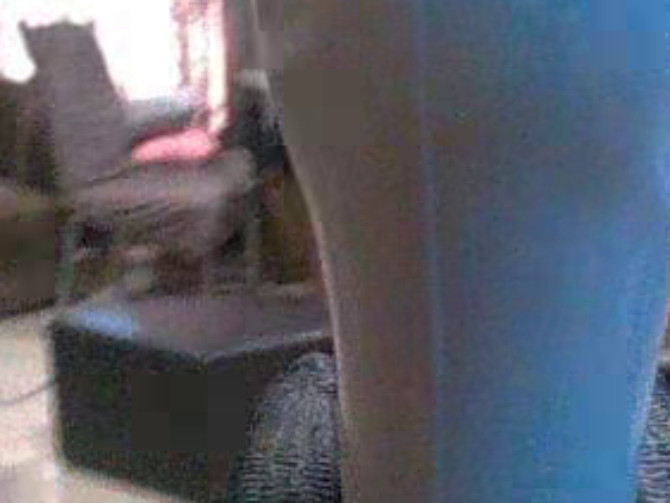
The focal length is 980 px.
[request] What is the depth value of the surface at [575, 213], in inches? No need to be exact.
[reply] 2 in
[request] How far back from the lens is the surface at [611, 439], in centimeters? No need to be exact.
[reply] 6 cm
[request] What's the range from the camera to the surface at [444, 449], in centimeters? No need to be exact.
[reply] 6 cm
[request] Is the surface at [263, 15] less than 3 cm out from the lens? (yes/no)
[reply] no
